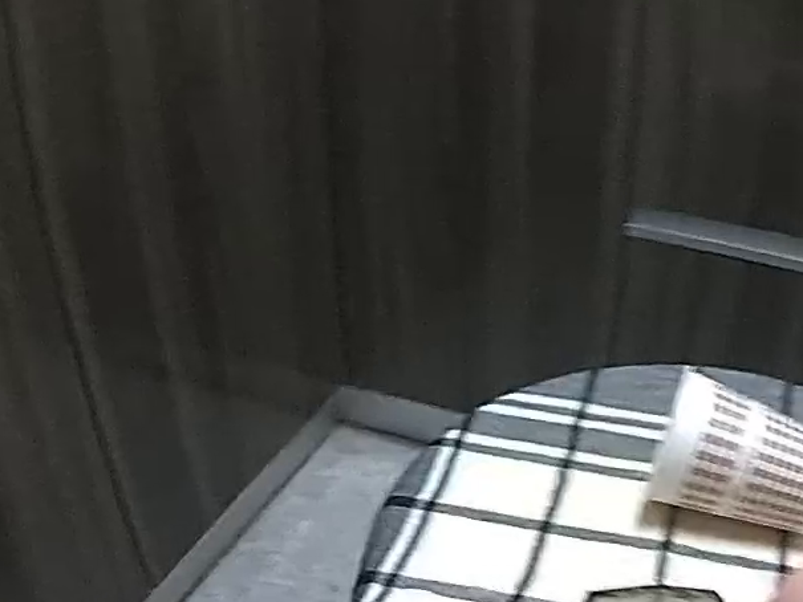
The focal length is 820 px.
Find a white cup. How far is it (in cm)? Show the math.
Location: (733, 455)
Opposite edges: (733, 517), (771, 409)
Apparent span = sqrt((771 - 733)^2 + (517 - 409)^2) = 114 px
Real span ≈ 5.6 cm
Depth = focal length * real span / apparent span = 820 * 5.6 / 114 = 40.3 cm
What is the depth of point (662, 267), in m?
0.902
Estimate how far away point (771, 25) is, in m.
0.711
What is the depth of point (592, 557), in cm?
39.0
